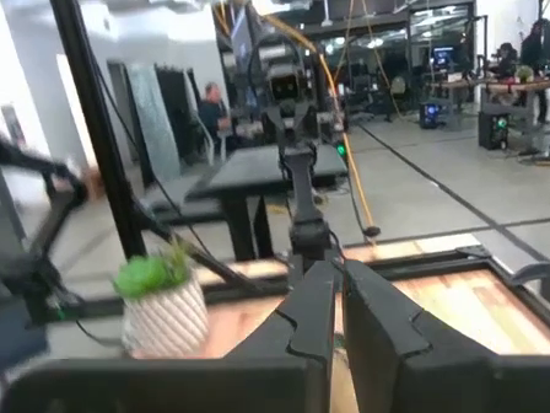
The point at (10, 84) appears at a camera distance of 5.11 meters.
The point at (134, 95) appears at a camera distance of 5.35 meters.
The point at (438, 154) appears at a camera distance of 5.33 meters.
The point at (379, 291) appears at a camera distance of 0.08 meters.
The point at (197, 330) appears at a camera distance of 0.72 meters.
The point at (345, 212) appears at a camera distance of 3.76 meters.
The range from the camera to the point at (122, 320) is 0.89 meters.
